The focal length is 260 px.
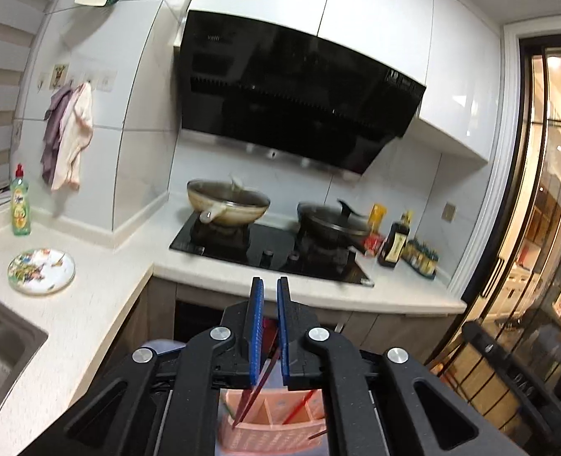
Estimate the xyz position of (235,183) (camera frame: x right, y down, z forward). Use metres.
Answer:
(-0.158, -0.156, 0.882)

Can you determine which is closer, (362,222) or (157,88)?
(157,88)

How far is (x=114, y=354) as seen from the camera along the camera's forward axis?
453 mm

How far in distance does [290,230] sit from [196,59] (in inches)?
34.22

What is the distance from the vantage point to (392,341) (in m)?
0.935

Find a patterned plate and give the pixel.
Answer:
[42, 272]

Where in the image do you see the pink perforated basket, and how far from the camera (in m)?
(269, 435), 0.277 m

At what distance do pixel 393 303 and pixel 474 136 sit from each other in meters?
0.824

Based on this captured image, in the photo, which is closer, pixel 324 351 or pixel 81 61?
pixel 324 351

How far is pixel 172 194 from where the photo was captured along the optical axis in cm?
119.4

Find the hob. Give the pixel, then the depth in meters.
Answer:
(269, 251), 0.887 meters

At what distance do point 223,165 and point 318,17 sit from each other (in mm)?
786

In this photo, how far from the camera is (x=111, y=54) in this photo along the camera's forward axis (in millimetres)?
460

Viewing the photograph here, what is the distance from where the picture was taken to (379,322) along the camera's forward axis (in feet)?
2.863

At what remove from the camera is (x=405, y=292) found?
945 millimetres

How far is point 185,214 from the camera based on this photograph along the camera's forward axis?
1.085m

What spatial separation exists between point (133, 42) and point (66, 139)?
1.053 feet

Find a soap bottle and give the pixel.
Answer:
(20, 206)

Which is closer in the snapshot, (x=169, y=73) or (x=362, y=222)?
(x=169, y=73)

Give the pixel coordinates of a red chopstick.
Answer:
(257, 388)

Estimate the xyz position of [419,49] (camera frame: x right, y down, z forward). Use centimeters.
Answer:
(55.5, -68.3, 70.3)

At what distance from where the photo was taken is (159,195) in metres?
1.054
